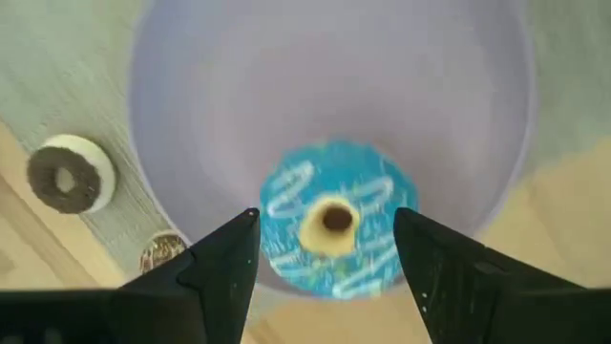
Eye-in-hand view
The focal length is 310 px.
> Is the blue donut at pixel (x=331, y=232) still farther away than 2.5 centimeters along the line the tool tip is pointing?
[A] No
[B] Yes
B
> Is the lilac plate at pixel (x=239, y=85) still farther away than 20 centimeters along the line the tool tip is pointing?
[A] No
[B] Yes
A
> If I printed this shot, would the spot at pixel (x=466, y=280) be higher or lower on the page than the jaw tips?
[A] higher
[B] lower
B
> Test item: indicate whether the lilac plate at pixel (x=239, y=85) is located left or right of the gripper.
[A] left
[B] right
A
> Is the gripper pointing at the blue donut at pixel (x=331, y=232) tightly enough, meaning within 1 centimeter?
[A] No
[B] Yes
A
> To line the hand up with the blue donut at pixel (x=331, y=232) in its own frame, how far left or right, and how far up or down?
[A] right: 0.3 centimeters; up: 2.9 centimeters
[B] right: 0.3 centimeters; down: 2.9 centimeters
B
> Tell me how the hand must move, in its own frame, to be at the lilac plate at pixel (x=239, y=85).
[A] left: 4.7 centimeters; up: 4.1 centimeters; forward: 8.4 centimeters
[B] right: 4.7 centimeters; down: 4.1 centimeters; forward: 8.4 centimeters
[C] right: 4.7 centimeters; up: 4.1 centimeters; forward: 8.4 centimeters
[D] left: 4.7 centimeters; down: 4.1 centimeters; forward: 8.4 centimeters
A
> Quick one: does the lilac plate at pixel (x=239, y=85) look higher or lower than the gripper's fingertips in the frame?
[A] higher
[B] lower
A
